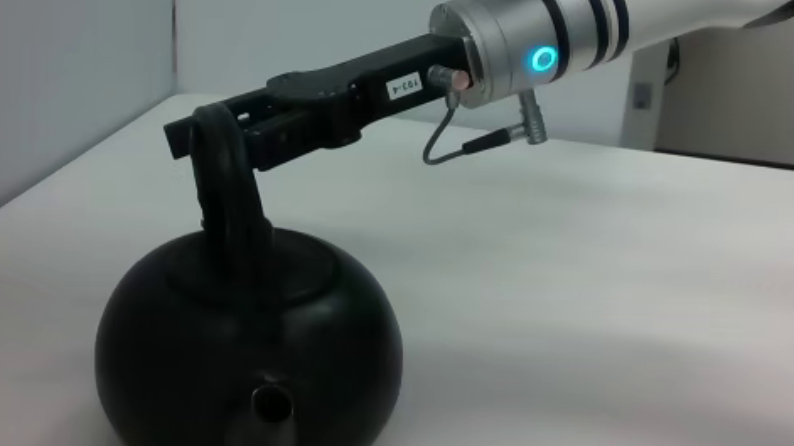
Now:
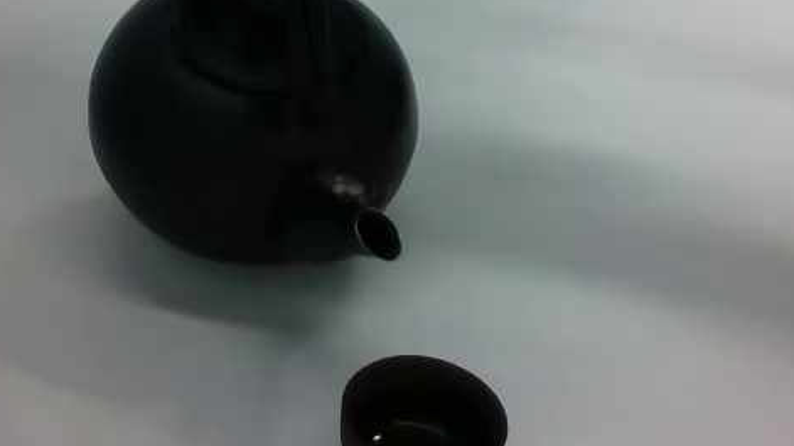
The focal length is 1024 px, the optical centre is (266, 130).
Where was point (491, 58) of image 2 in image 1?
[529, 277]
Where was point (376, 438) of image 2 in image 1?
out of view
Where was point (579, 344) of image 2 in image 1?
out of view
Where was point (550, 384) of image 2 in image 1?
out of view
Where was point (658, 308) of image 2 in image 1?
out of view
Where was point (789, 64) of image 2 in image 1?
out of view
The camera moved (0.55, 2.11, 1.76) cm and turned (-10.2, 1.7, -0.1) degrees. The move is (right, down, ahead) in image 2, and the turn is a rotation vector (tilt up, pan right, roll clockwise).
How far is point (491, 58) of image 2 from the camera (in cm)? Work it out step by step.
Same point in image 1: (529, 277)
Lens distortion: small
With the camera's turn undone = (529, 277) rotated by (10.2, -1.7, 0.1) degrees = (494, 94)
Shift in y = 94 - 58 = 36 px
Pixels from centre = 94 - 130 = -36 px
Depth = (focal length × move down - pixels from centre × move ahead) / shift = (1024 × 2.11 - (-36) × 1.76) / 36 = (2160.64 - (-63.36)) / 36 = 2224 / 36 = 61.8 cm
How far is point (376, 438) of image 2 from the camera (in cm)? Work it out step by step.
Same point in image 1: out of view, so can't triangulate
Estimated depth ≈ 33.7 cm
